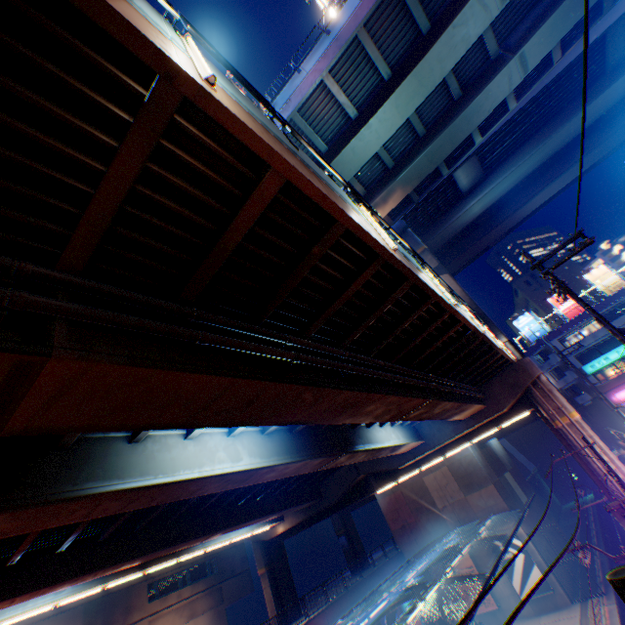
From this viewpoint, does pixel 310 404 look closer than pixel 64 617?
Yes

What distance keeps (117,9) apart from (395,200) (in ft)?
80.4

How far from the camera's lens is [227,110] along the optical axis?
393 centimetres

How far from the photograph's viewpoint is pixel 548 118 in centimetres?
2847

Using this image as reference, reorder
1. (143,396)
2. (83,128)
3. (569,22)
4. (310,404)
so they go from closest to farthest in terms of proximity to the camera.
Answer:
(83,128)
(143,396)
(310,404)
(569,22)

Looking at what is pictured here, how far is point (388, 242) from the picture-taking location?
767 centimetres

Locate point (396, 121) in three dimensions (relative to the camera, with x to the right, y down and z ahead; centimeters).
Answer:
(540, -1220, 1997)

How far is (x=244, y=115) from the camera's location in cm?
457

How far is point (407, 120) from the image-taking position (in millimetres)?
21906

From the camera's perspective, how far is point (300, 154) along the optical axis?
647 cm

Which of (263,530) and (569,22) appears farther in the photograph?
(263,530)

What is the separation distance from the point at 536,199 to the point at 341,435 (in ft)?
115

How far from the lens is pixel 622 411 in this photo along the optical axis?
40938mm

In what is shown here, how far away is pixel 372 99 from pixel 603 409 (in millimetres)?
49786

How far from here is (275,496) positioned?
25.2 meters

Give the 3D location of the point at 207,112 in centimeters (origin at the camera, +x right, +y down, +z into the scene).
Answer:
(-130, -247, 387)

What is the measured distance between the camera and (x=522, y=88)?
23750mm

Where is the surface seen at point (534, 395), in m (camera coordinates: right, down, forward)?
(15.16, 5.70, 21.33)

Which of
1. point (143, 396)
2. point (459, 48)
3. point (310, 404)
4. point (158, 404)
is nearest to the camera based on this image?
point (143, 396)

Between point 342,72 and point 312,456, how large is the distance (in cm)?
2113

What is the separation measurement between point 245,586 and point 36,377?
49.1 m

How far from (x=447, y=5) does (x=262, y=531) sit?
44.1 metres

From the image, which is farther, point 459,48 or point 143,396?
point 459,48
